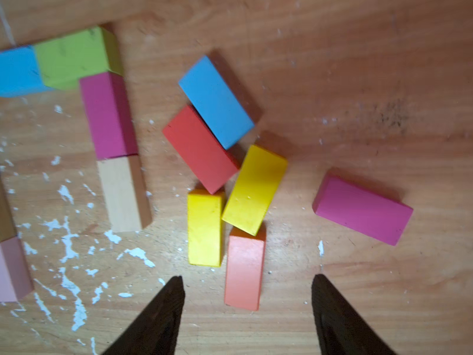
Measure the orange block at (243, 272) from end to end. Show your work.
True size ≈ 6.4 cm
Opposite edges: (241, 308), (247, 233)
Apparent size = √((247 − 241)² + (308 − 233)²) = 75 px
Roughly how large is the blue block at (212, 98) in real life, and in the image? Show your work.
True size ≈ 6.0 cm
Opposite edges: (191, 68), (240, 138)
Apparent size = √((240 − 191)² + (138 − 68)²) = 85 px
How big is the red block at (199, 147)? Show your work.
True size ≈ 6.0 cm
Opposite edges: (173, 118), (228, 180)
Apparent size = √((228 − 173)² + (180 − 118)²) = 83 px
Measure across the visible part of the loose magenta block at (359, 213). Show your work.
True size ≈ 2.8 cm
Opposite edges: (353, 229), (369, 191)
Apparent size = √((369 − 353)² + (229 − 191)²) = 41 px
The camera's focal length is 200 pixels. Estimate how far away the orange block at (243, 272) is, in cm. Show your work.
Depth = focal length × true size ÷ apparent size = 200 × 6.4 ÷ 75 = 17.1 cm
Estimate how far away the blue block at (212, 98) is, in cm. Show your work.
Depth = focal length × true size ÷ apparent size = 200 × 6.0 ÷ 85 = 14.1 cm
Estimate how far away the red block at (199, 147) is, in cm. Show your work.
Depth = focal length × true size ÷ apparent size = 200 × 6.0 ÷ 83 = 14.5 cm
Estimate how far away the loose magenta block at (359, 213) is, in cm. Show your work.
Depth = focal length × true size ÷ apparent size = 200 × 2.8 ÷ 41 = 13.7 cm
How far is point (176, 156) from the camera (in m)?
0.17
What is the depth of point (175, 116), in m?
0.15
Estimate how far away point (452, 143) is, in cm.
14.2
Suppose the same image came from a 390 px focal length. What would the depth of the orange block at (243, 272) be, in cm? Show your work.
Depth = focal length × true size ÷ apparent size = 390 × 6.4 ÷ 75 = 33.3 cm
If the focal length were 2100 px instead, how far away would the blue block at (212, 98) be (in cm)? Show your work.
Depth = focal length × true size ÷ apparent size = 2100 × 6.0 ÷ 85 = 148.2 cm
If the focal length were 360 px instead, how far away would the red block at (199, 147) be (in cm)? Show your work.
Depth = focal length × true size ÷ apparent size = 360 × 6.0 ÷ 83 = 26.0 cm
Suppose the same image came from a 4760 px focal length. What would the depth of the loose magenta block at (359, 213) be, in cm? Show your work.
Depth = focal length × true size ÷ apparent size = 4760 × 2.8 ÷ 41 = 325.1 cm
